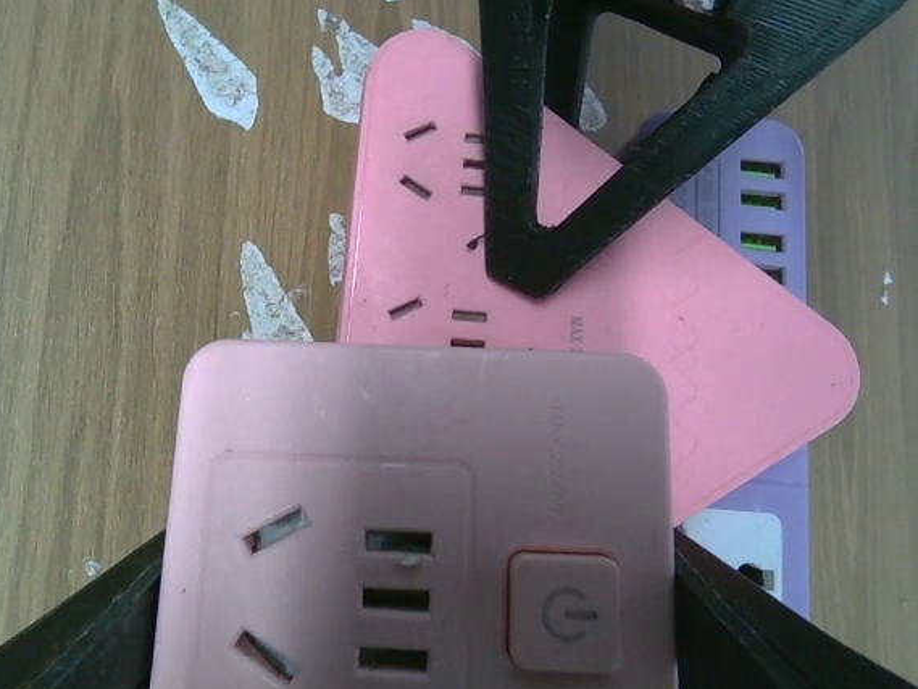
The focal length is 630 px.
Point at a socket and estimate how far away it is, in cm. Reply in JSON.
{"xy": [410, 538], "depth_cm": 7.4}
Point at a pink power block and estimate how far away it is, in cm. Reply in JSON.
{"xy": [757, 375], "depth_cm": 14.1}
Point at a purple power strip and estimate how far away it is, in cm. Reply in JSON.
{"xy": [747, 197], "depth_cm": 18.5}
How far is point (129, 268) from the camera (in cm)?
14.6
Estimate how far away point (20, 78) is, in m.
0.14
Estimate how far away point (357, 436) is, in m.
0.08
